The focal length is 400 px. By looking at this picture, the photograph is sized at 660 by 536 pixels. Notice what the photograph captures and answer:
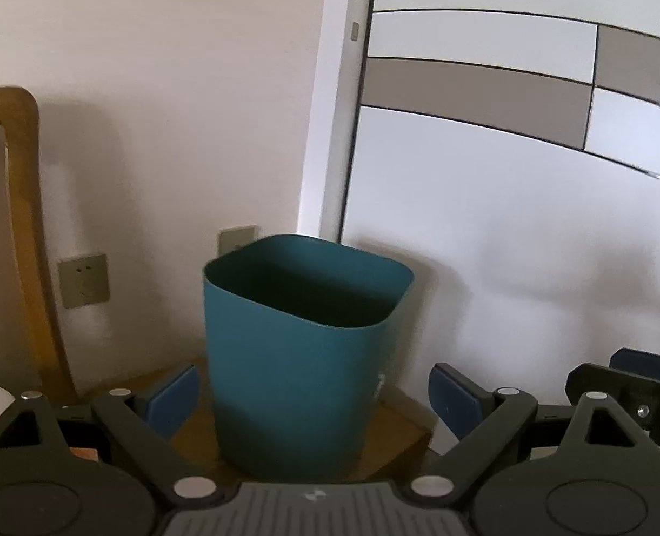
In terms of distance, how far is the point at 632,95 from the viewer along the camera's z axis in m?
0.442

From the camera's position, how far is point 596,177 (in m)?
0.518

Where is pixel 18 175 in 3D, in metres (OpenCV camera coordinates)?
(-0.369, -0.112, 0.367)

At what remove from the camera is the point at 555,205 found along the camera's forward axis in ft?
1.883

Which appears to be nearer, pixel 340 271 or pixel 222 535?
pixel 222 535

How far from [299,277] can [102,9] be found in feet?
1.786

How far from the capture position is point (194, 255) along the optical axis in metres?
0.763

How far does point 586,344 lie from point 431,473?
673mm

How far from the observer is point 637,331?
20.29 inches

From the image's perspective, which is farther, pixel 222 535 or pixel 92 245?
pixel 92 245

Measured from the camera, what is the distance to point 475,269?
692mm

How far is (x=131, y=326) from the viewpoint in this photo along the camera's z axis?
71.5cm

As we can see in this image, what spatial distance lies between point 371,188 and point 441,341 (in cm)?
33.3

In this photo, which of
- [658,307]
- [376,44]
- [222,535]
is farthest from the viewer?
[376,44]

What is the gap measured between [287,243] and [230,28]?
1.366 ft

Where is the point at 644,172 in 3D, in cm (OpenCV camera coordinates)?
(47.8, -14.4, 46.3)

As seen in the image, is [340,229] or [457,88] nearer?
[457,88]

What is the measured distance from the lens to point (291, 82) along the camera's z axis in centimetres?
76.2

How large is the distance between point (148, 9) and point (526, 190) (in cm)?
68.8

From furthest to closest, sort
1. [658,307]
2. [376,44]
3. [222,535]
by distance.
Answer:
[376,44], [658,307], [222,535]

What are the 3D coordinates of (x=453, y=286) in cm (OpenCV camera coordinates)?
(22.9, 3.3, 73.0)

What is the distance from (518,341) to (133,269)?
27.90 inches

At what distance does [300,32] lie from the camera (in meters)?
0.722
